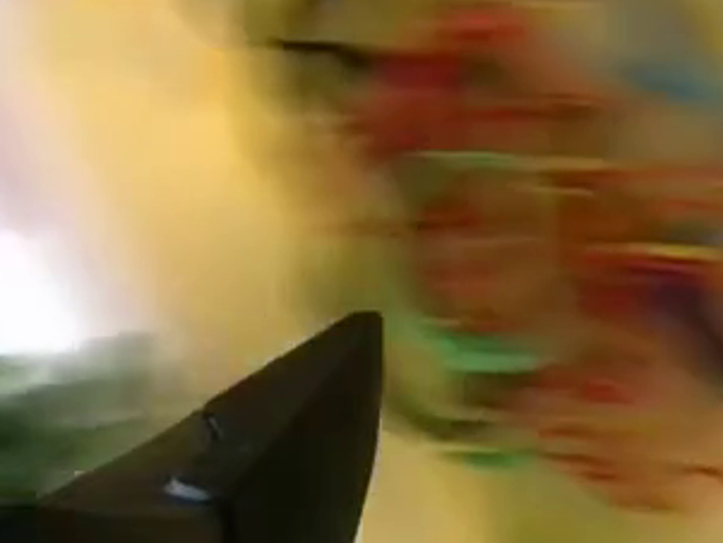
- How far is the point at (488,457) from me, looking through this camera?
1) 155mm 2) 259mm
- 2)
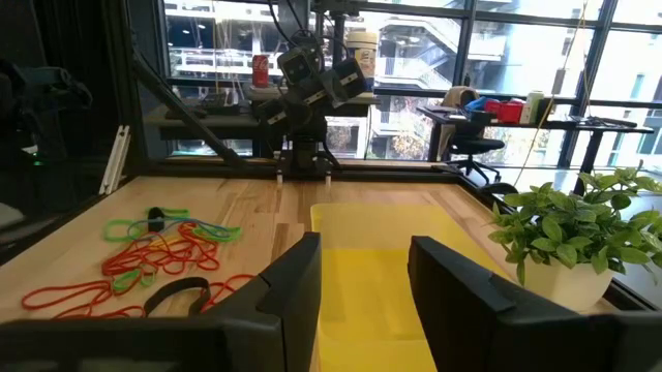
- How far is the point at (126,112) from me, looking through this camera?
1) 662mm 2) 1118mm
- 1)
